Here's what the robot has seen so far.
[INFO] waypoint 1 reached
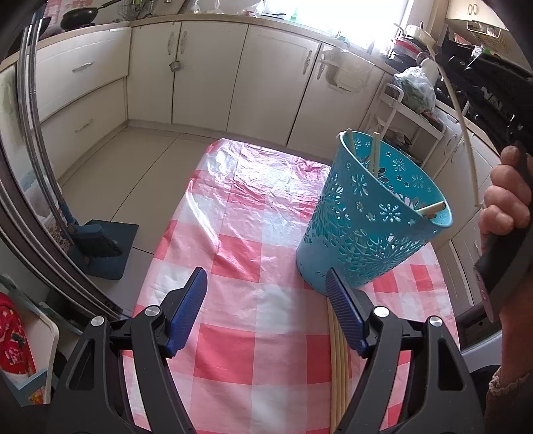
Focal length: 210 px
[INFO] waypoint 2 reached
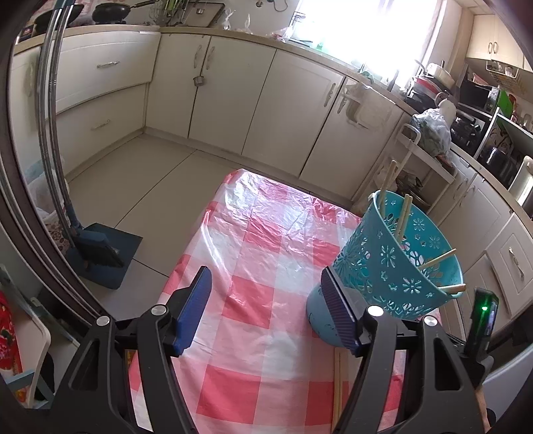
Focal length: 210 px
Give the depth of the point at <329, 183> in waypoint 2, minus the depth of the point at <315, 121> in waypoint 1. 15.6 cm.
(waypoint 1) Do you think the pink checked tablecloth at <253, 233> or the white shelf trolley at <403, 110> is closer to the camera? The pink checked tablecloth.
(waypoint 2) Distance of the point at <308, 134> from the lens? 103.2 cm.
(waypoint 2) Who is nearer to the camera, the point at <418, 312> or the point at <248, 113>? The point at <418, 312>.
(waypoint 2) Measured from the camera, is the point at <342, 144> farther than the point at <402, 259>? Yes.
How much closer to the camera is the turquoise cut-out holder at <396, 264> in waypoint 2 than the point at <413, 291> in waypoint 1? 13.8 cm.
